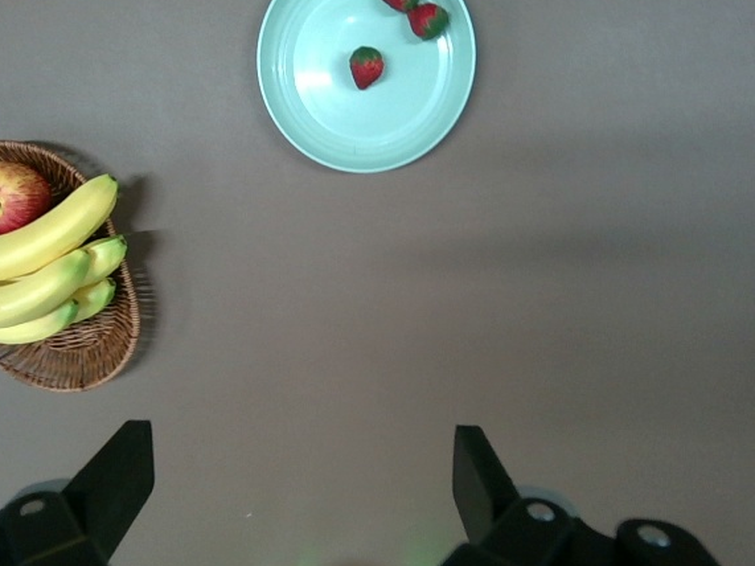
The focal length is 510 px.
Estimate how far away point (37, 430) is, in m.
0.631
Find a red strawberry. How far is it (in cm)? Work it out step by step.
Position in the image: (365, 62)
Opposite edges: (359, 47), (372, 80)
Apparent size = √((372 − 359)² + (80 − 47)²) = 35 px
Actual size ≈ 3.1 cm
Depth = focal length × actual size / apparent size = 510 × 3.1 / 35 = 45.2 cm
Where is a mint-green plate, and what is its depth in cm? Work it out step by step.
Position in the image: (327, 11)
Opposite edges: (257, 57), (475, 57)
Apparent size = 475 − 257 = 218 px
Actual size ≈ 19.9 cm
Depth = focal length × actual size / apparent size = 510 × 19.9 / 218 = 46.6 cm
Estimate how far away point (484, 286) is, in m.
0.539
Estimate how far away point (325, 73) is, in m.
0.488
